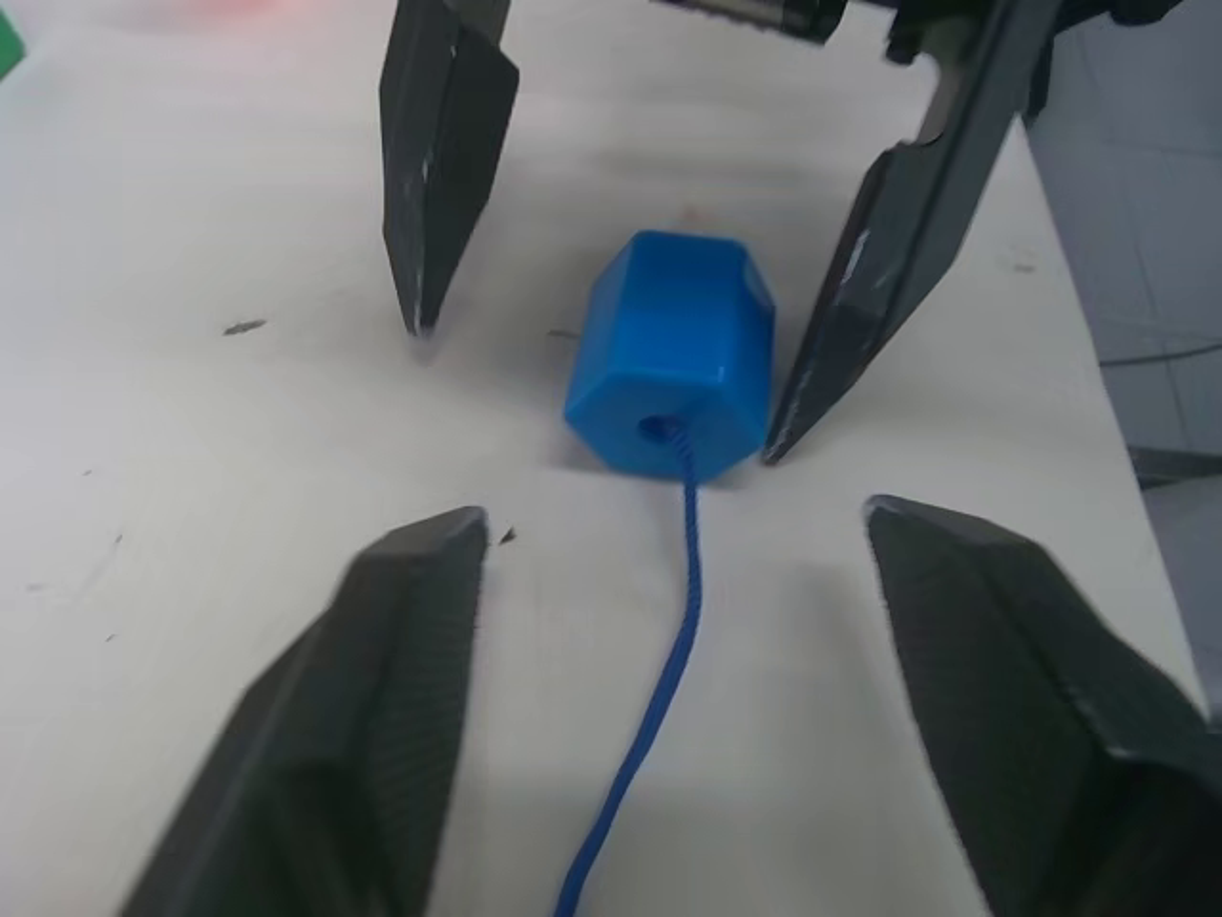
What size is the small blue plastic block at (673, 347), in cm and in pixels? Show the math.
True size ≈ 4.0 cm
Opposite edges: (659, 476), (687, 235)
Apparent size = √((687 - 659)² + (476 - 235)²) = 243 px
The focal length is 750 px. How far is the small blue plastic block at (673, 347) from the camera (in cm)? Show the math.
Distance from the camera = focal length × true size / apparent size = 750 × 4.0 / 243 = 12.3 cm
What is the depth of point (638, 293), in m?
0.118
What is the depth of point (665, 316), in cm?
11.6
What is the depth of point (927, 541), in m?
0.083
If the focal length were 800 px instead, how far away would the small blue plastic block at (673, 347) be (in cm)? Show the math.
Distance from the camera = focal length × true size / apparent size = 800 × 4.0 / 243 = 13.2 cm
